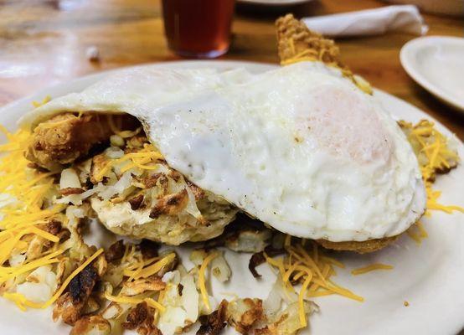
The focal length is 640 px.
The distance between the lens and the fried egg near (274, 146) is 0.27m.
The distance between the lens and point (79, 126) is 0.27m.
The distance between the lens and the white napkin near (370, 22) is 0.50m.
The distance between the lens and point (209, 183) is 0.26m.
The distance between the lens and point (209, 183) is 0.26m.
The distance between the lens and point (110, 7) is 0.54m.
